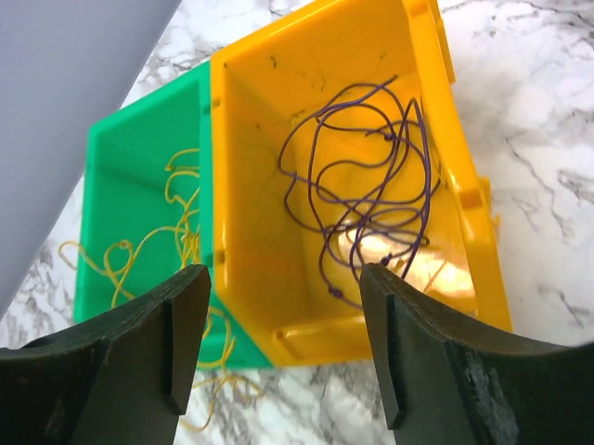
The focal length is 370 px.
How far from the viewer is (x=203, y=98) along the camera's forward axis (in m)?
0.212

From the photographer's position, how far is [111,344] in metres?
0.071

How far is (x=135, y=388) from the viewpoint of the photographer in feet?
0.267

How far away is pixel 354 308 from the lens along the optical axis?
0.218 meters

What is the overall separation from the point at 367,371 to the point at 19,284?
19.14 inches

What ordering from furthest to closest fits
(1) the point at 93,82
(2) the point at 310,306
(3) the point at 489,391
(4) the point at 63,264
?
(1) the point at 93,82 > (4) the point at 63,264 > (2) the point at 310,306 > (3) the point at 489,391

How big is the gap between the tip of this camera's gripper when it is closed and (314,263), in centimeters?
8.6

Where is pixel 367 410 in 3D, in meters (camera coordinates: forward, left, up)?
(0.205, -0.038, -0.105)

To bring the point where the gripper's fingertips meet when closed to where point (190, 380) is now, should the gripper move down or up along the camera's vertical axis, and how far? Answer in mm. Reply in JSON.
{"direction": "down", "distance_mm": 32}

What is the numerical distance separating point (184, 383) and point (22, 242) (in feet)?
1.573

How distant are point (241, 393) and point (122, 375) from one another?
19.2 cm

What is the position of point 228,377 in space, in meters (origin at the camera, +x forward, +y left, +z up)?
(0.255, 0.050, -0.108)

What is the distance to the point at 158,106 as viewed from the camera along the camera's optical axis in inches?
9.36

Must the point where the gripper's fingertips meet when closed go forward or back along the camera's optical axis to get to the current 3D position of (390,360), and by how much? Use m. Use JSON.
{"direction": "back", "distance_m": 0.044}

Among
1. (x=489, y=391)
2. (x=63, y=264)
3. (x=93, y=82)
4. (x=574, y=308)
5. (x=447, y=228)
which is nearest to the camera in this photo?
(x=489, y=391)

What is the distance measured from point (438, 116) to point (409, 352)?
9.5cm

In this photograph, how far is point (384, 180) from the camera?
222 millimetres

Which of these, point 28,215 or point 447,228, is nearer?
point 447,228

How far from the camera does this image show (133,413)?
3.14 inches

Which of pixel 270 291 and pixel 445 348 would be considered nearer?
pixel 445 348

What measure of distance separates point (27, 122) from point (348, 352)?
1.441 ft

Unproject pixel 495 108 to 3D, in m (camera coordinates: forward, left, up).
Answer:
(0.205, -0.111, 0.066)

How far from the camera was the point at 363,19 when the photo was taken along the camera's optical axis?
0.185 m

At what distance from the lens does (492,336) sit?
0.236 feet

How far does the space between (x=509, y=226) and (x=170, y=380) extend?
0.574 feet

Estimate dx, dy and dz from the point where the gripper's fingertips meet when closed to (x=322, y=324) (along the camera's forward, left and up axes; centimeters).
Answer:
(3.2, -1.7, -3.0)

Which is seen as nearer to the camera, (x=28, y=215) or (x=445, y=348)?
(x=445, y=348)
